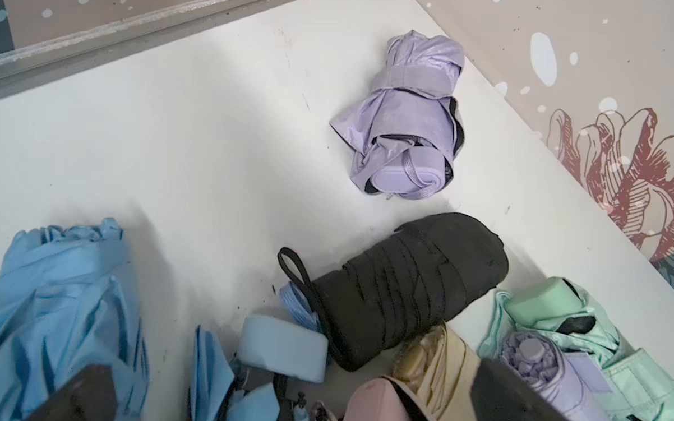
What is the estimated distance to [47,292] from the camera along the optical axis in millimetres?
138

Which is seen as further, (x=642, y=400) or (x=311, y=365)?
(x=642, y=400)

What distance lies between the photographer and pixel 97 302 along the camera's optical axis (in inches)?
5.55

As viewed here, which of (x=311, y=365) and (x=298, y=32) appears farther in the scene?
(x=298, y=32)

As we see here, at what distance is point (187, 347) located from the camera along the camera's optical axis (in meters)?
0.211

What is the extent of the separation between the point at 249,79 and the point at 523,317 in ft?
0.940

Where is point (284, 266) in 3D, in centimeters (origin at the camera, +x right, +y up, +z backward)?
(-3.5, -3.2, -24.5)

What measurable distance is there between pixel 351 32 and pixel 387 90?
0.111 meters

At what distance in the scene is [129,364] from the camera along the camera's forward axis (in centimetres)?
15.6

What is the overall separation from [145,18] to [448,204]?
1.099ft

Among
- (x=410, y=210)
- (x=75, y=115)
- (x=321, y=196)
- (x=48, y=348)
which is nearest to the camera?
(x=48, y=348)

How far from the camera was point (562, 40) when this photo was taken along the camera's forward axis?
48.1 cm

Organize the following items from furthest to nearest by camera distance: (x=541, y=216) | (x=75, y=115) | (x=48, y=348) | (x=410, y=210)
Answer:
(x=541, y=216) > (x=410, y=210) > (x=75, y=115) > (x=48, y=348)

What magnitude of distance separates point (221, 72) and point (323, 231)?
0.147m

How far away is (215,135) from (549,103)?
0.458 metres

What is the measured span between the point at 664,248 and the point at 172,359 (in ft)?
1.999

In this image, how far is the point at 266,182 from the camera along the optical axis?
0.904 ft

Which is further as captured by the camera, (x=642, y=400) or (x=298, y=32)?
(x=298, y=32)

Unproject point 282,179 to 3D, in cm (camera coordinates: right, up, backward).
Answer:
(-4.3, 2.3, -28.4)

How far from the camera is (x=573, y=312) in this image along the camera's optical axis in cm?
30.8

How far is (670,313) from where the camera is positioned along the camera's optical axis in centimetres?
48.6

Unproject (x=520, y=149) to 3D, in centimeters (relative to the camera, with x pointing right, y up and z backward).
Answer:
(21.4, 7.1, -47.1)

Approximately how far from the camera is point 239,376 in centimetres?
19.5
